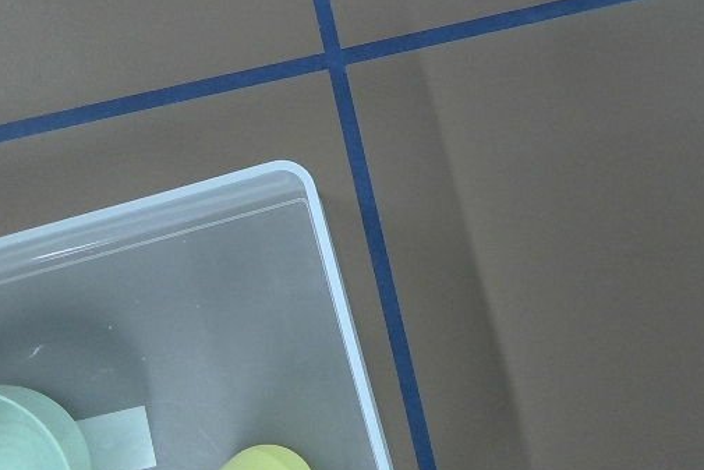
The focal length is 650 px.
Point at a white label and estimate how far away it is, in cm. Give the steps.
Position in the image: (119, 438)
Opposite edges: (89, 450), (150, 435)
Span in pixels = sqrt((150 - 89)^2 + (450 - 435)^2) = 63 px
True span: about 3.6 cm
Distance from the camera = focal length * true span / span in pixels = 650 * 3.6 / 63 = 37.1 cm
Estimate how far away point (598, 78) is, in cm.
38.7
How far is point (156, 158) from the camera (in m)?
0.379
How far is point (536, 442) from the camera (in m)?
0.375
